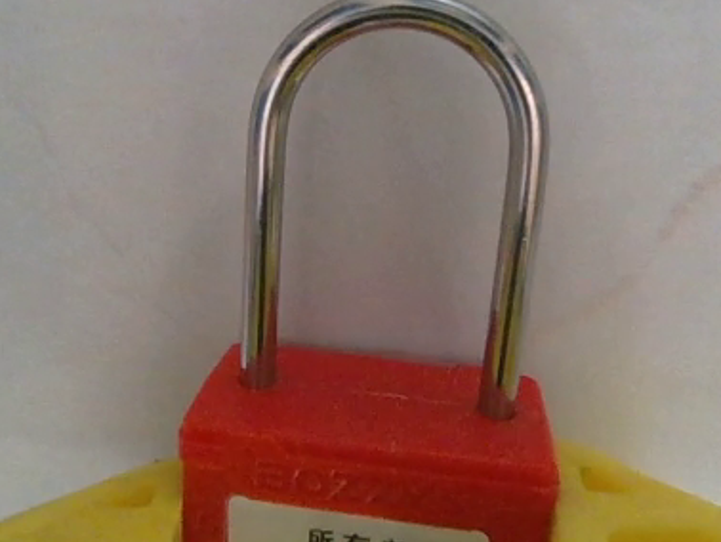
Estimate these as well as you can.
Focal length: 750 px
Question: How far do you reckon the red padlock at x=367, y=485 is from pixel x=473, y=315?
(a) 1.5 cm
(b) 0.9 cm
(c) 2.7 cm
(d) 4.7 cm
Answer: (c) 2.7 cm

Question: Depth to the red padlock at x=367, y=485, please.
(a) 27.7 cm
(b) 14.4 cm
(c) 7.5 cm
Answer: (c) 7.5 cm

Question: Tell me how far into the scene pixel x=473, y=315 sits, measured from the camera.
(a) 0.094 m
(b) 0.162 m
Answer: (a) 0.094 m

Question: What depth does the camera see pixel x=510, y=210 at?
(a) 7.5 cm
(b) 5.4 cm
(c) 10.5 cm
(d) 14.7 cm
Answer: (a) 7.5 cm

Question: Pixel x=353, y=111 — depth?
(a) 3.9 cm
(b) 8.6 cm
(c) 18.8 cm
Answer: (b) 8.6 cm

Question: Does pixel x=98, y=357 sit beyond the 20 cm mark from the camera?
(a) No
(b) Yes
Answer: (a) No

